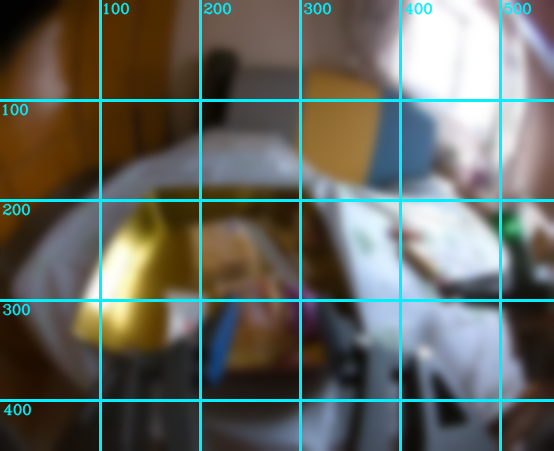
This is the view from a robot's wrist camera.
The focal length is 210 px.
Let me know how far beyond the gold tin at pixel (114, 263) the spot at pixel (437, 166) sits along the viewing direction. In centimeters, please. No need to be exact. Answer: 80 centimeters.
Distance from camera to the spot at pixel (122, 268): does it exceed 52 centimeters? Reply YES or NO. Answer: NO.
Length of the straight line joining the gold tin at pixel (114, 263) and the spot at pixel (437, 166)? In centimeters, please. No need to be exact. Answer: 158 centimeters.
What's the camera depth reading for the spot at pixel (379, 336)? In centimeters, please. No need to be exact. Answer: 21 centimeters.
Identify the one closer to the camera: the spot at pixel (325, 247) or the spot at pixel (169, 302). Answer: The spot at pixel (169, 302).
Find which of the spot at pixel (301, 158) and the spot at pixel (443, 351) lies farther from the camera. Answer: The spot at pixel (301, 158).
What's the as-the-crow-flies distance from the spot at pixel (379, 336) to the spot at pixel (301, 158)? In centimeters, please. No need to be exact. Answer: 86 centimeters.
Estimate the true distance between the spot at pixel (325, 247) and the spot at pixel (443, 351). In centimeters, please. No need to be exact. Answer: 23 centimeters.
